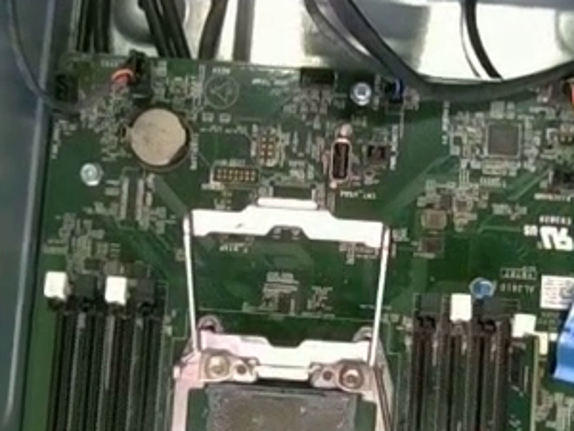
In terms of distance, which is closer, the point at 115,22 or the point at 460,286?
the point at 460,286

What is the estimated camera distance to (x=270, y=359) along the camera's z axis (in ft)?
0.852

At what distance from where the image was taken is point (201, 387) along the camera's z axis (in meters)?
0.264

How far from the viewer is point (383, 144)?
26.7cm

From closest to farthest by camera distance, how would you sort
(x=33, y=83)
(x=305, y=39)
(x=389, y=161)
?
1. (x=33, y=83)
2. (x=389, y=161)
3. (x=305, y=39)

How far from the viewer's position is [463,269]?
26.6 cm

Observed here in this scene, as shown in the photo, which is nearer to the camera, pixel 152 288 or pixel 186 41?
pixel 152 288

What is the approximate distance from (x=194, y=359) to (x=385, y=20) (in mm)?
145

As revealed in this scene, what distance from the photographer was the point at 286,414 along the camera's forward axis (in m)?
0.261

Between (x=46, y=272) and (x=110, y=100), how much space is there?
0.066 metres

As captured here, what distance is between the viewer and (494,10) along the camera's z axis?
28.7 cm

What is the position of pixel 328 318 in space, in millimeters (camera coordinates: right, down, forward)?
(15, 36, 266)

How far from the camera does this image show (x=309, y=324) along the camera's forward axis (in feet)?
0.873

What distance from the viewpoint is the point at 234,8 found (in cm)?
29.4

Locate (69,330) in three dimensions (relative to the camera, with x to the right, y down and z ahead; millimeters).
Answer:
(-75, 40, 265)

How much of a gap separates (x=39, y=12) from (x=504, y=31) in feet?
0.554

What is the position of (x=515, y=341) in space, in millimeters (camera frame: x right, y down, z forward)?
(79, 43, 257)

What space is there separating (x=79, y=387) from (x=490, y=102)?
0.177m

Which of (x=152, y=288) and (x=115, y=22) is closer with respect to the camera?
(x=152, y=288)

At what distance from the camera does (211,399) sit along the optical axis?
263 mm

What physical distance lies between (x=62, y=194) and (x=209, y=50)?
0.076 m

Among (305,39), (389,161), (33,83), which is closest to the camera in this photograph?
(33,83)

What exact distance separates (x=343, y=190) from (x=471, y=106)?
0.055m
